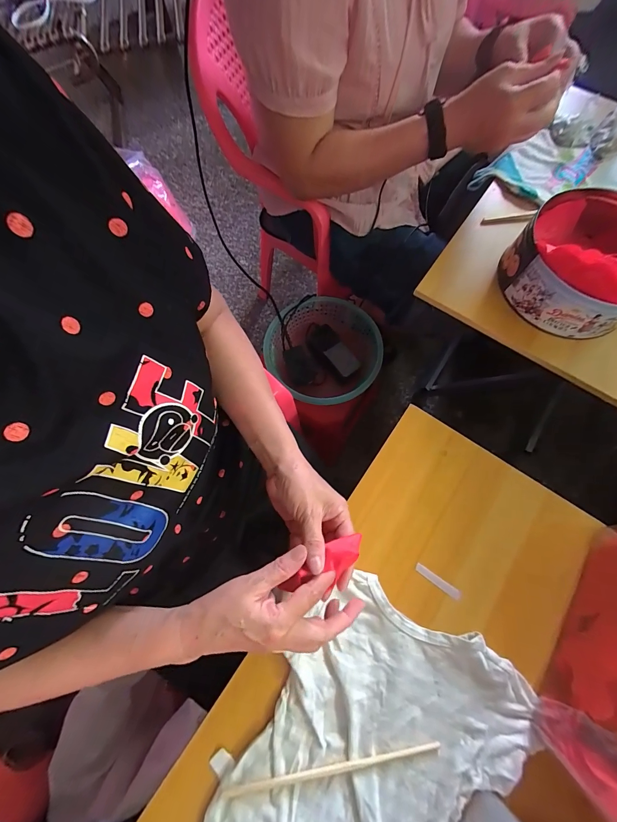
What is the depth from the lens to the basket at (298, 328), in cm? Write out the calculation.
Edges: (261, 351), (383, 351)
True span across the line of sight ~ 25.9 cm
Span in pixels = 383 - 261 = 122 px
Focal length ~ 320 px
Depth = focal length * true span / span in pixels = 320 * 25.9 / 122 = 67.9 cm
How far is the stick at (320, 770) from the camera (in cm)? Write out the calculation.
Edges: (221, 794), (440, 747)
True span across the line of sight ~ 23.0 cm
Span in pixels = sqrt((440 - 221)**2 + (794 - 747)**2) = 224 px
Depth = focal length * true span / span in pixels = 320 * 23.0 / 224 = 32.9 cm
